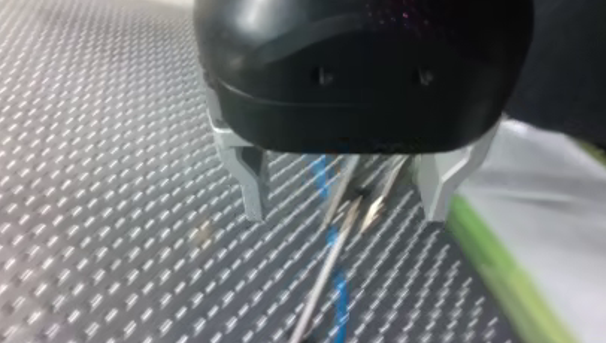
<question>I want the depth gap: how far behind the thin metal post @ (x=312, y=300) is the spot at (x=64, y=218)? Answer in centimeters. Format: JSON</question>
<answer>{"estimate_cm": 6.3}</answer>
<question>Tell me how far into the scene the spot at (x=38, y=230) sits, measured from the camera. Answer in centimeters. Format: JSON</question>
<answer>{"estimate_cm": 30.6}</answer>
<question>How far away does the spot at (x=536, y=130) sit from the point where this was shot? Answer in centimeters. Format: JSON</question>
<answer>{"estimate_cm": 82.3}</answer>
<question>How much farther off is the spot at (x=202, y=109) than the spot at (x=167, y=170)? Answer in centimeters. Format: JSON</question>
<answer>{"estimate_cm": 10.4}</answer>
<question>Which lies at the greater depth: the spot at (x=297, y=29) or the spot at (x=99, y=316)? Format: JSON</question>
<answer>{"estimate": "spot at (x=99, y=316)"}</answer>
<question>I'd like to know the distance between the thin metal post @ (x=312, y=300) and the spot at (x=167, y=170). Answer in centimeters. Format: JSON</question>
<answer>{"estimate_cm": 19.9}</answer>
